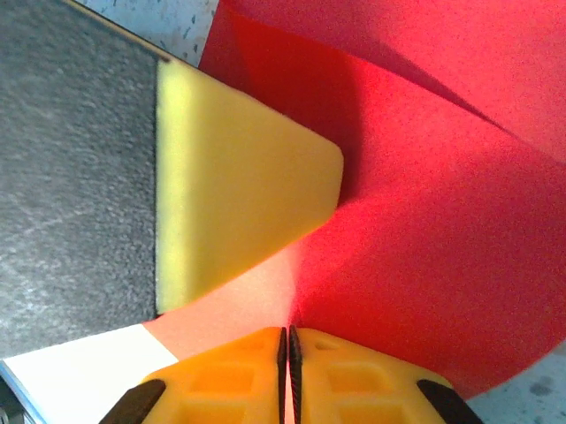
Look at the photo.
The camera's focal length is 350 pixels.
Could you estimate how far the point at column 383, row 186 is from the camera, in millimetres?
70 mm
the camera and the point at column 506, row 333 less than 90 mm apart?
yep
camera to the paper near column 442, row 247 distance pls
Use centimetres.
6.6 cm
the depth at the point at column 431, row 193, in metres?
0.065 m
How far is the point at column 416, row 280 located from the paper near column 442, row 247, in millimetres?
9 mm
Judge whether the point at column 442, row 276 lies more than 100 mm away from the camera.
nope
